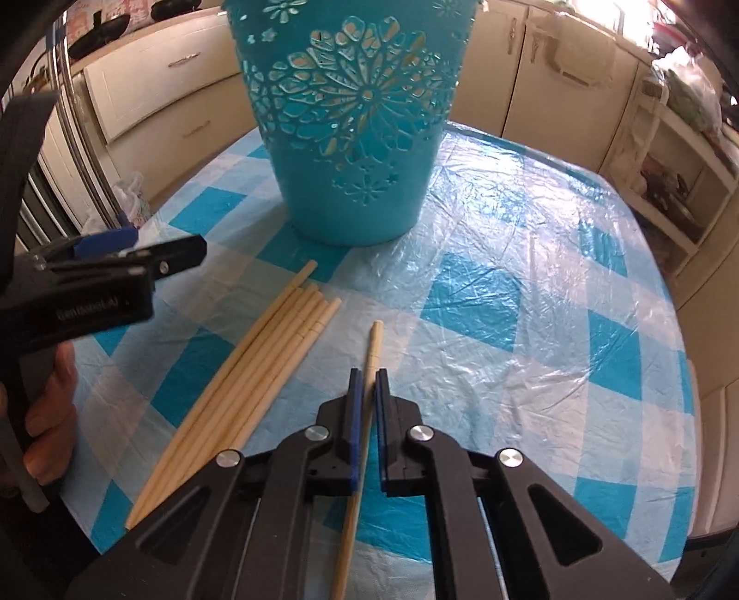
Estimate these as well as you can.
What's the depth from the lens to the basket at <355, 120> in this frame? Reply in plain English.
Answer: Its depth is about 0.102m.
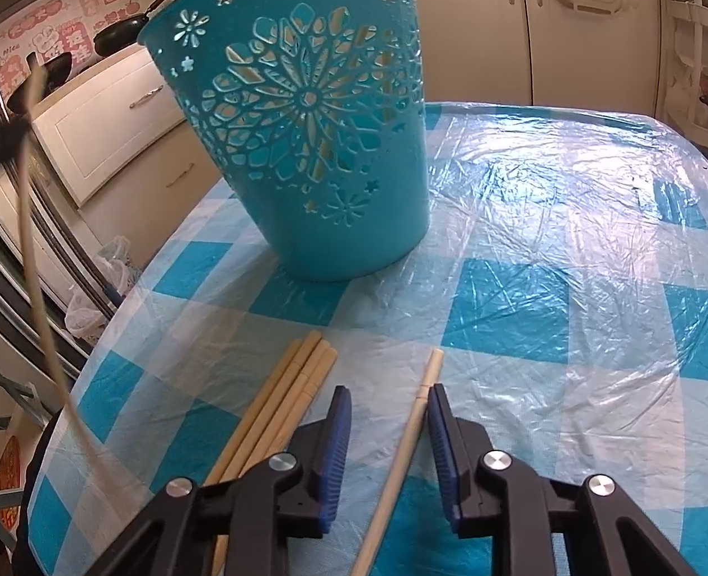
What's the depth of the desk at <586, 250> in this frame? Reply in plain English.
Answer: Its depth is about 0.151m.
